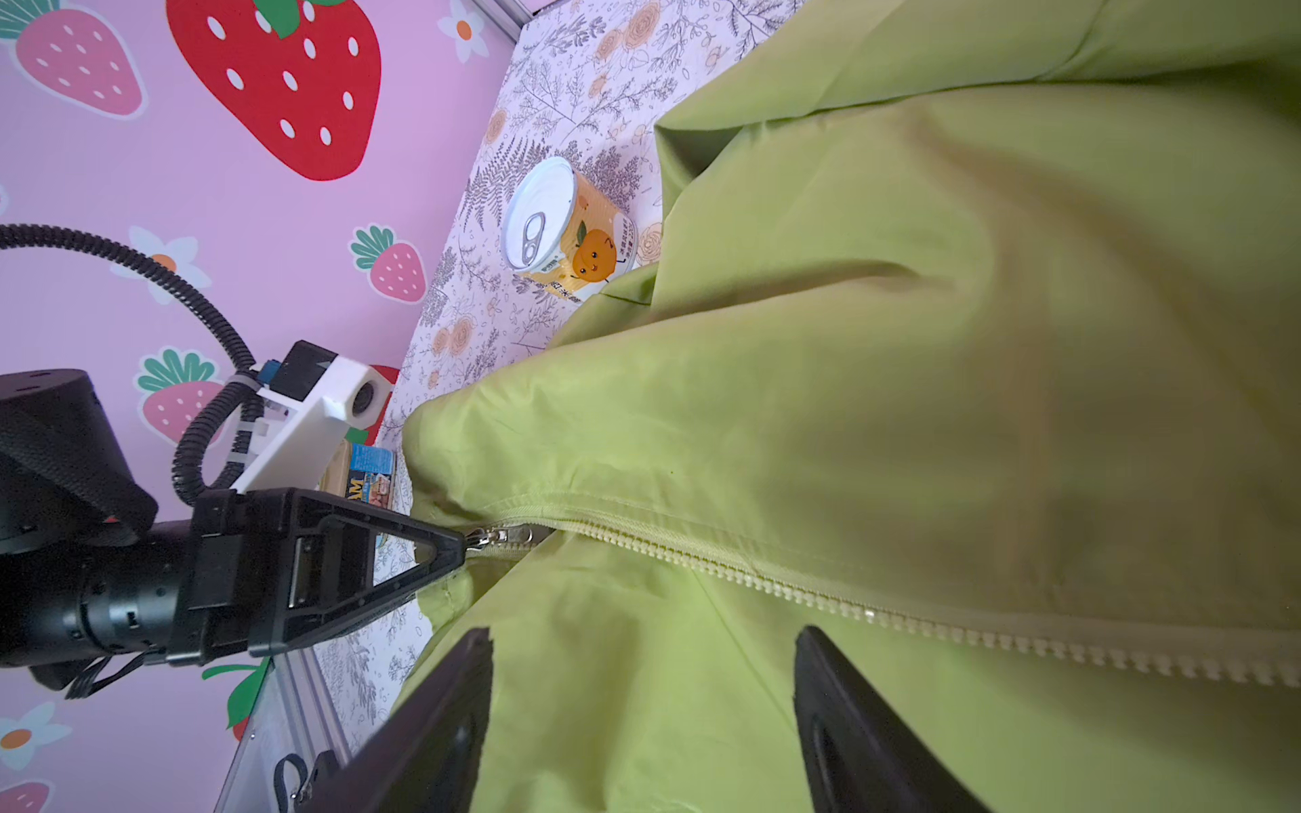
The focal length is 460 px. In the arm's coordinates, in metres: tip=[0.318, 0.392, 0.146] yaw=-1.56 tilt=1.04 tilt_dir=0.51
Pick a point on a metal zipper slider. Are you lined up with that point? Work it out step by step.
Metal zipper slider: at (503, 539)
Spot straight below the gripper: (779, 635)
Gap right in the picture ≈ -0.147 m
Gap up in the picture ≈ 0.038 m
Picture right, in the arm's axes = (cos(yaw), sin(yaw)) = (cos(-1.56), sin(-1.56)) = (0.011, -1.000)
Picture up, in the arm's axes = (-sin(yaw), cos(yaw)) = (1.000, 0.011)
Move = gap right × picture right + gap up × picture up = -0.147 × (0.011, -1.000) + 0.038 × (1.000, 0.011) = (0.036, 0.147) m
Goal = tip + move = (0.318, 0.392) + (0.036, 0.147) = (0.354, 0.539) m
Distance to move = √(0.036² + 0.147²) = 0.151 m
Lined up (within 0.02 m)? 0.151 ≥ 0.02, so no
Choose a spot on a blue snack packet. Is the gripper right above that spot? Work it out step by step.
Blue snack packet: at (363, 478)
Spot straight below the gripper: (779, 635)
Gap right in the picture ≈ -0.424 m
Gap up in the picture ≈ 0.114 m
Picture right, in the arm's axes = (cos(yaw), sin(yaw)) = (cos(-1.56), sin(-1.56)) = (0.011, -1.000)
Picture up, in the arm's axes = (-sin(yaw), cos(yaw)) = (1.000, 0.011)
Move = gap right × picture right + gap up × picture up = -0.424 × (0.011, -1.000) + 0.114 × (1.000, 0.011) = (0.109, 0.425) m
Goal = tip + move = (0.318, 0.392) + (0.109, 0.425) = (0.427, 0.817) m
Distance to move = √(0.109² + 0.425²) = 0.439 m
Lined up (within 0.02 m)? 0.439 ≥ 0.02, so no
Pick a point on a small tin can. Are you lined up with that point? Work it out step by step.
Small tin can: at (563, 232)
Spot straight below the gripper: (779, 635)
Gap right in the picture ≈ -0.106 m
Gap up in the picture ≈ 0.203 m
Picture right, in the arm's axes = (cos(yaw), sin(yaw)) = (cos(-1.56), sin(-1.56)) = (0.011, -1.000)
Picture up, in the arm's axes = (-sin(yaw), cos(yaw)) = (1.000, 0.011)
Move = gap right × picture right + gap up × picture up = -0.106 × (0.011, -1.000) + 0.203 × (1.000, 0.011) = (0.202, 0.108) m
Goal = tip + move = (0.318, 0.392) + (0.202, 0.108) = (0.520, 0.500) m
Distance to move = √(0.202² + 0.108²) = 0.229 m
Lined up (within 0.02 m)? 0.229 ≥ 0.02, so no
